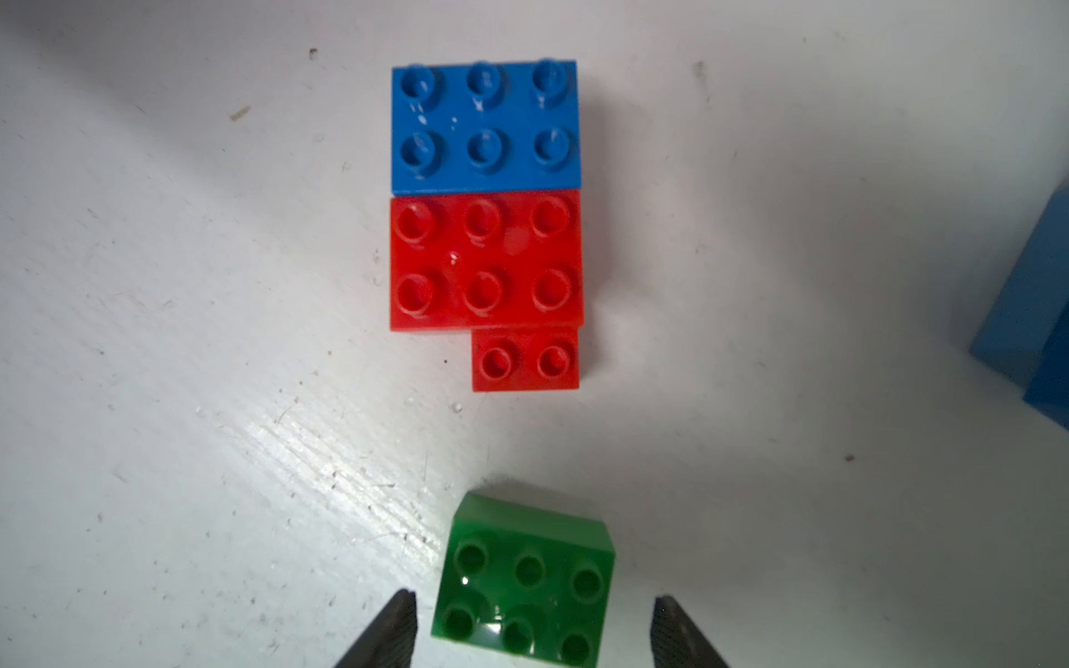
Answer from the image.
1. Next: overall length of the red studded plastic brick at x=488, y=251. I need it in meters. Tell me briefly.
Estimated 0.049 m.
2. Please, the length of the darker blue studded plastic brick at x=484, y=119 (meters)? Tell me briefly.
It's 0.047 m long.
